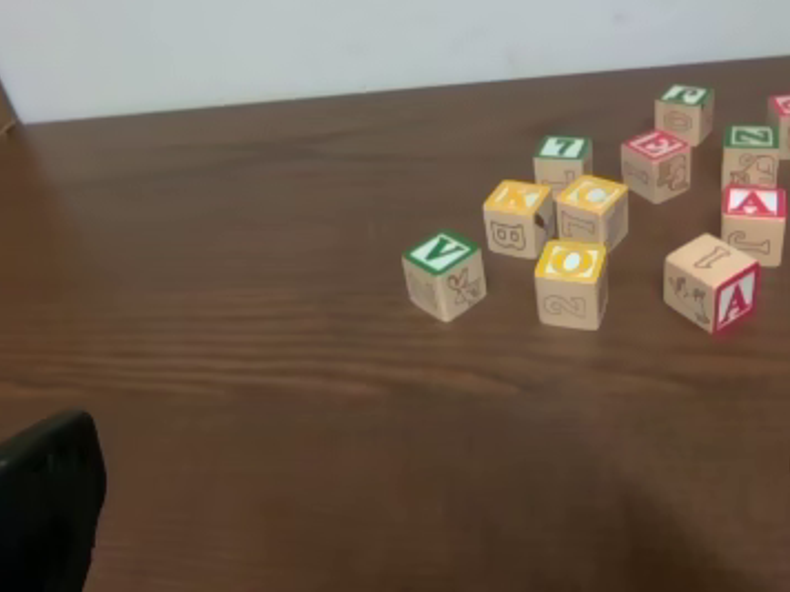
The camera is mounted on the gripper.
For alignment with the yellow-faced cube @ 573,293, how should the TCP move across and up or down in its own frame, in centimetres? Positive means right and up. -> 6, -12
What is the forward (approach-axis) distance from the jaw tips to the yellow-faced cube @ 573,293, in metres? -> 0.21
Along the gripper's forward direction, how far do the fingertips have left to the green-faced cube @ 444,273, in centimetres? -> 23
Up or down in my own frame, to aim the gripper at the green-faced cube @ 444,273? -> down
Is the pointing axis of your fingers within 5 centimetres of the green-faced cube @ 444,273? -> No
